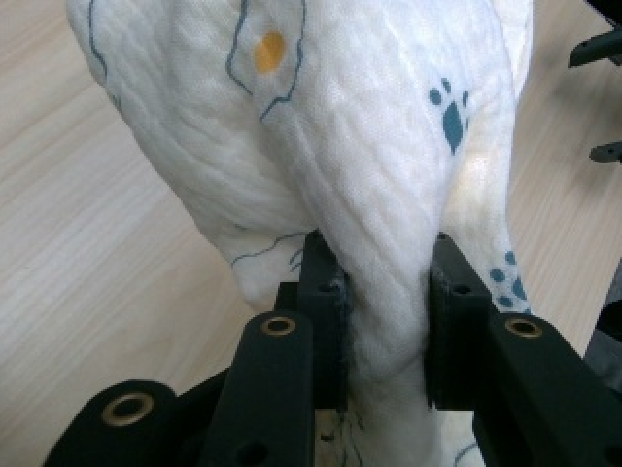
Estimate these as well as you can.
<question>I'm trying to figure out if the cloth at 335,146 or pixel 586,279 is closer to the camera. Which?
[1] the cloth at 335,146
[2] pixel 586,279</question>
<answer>[1] the cloth at 335,146</answer>
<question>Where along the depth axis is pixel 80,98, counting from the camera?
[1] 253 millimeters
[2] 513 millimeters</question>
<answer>[1] 253 millimeters</answer>
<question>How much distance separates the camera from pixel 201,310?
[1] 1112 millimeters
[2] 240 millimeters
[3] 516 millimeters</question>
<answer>[2] 240 millimeters</answer>
